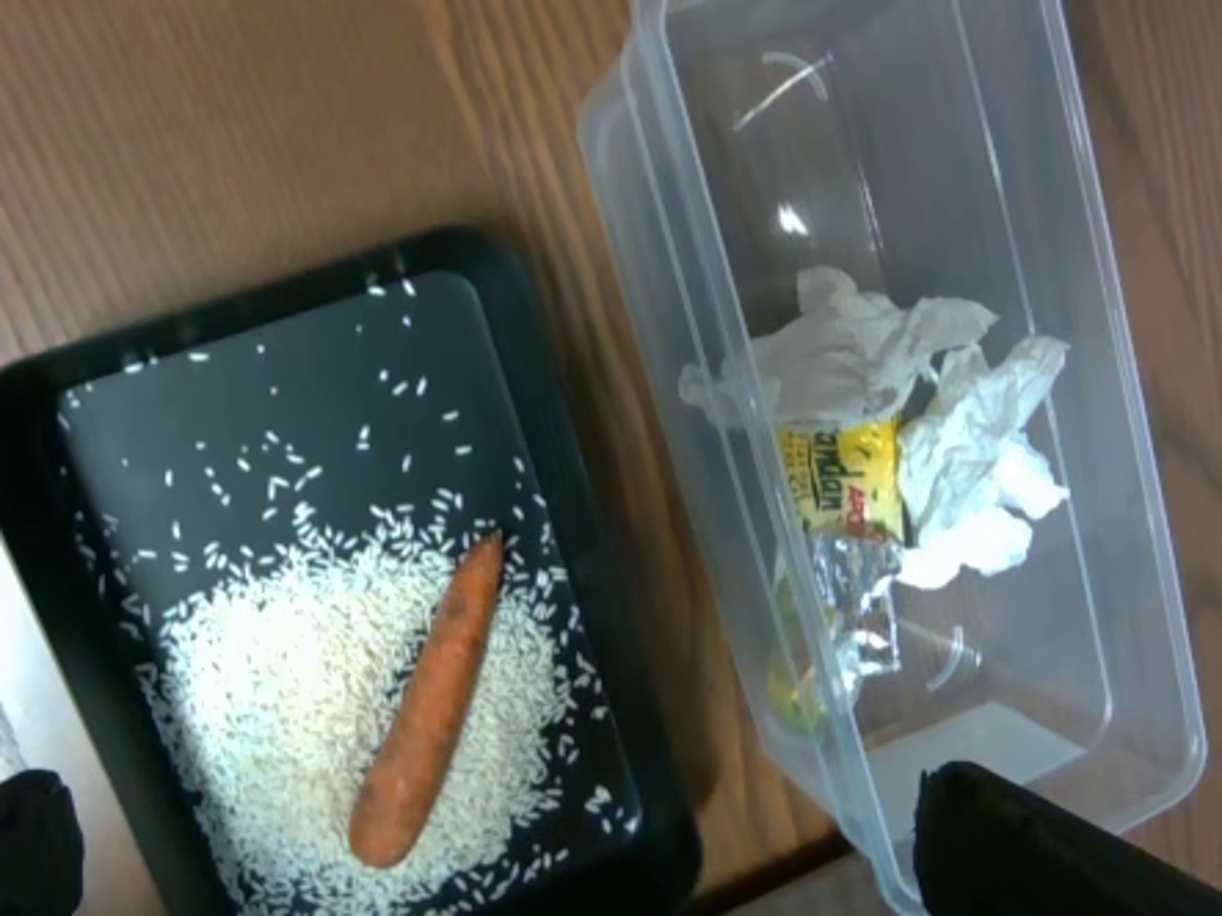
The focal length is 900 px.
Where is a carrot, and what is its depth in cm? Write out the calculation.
Pixel: (401, 790)
Endpoints: (368, 864), (503, 547)
Size in pixels = √((503 − 368)² + (864 − 547)²) = 345 px
True size ≈ 12.7 cm
Depth = focal length × true size / size in pixels = 900 × 12.7 / 345 = 33.1 cm
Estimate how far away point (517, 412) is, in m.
0.346
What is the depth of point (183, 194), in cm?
31.4
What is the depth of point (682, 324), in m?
0.311
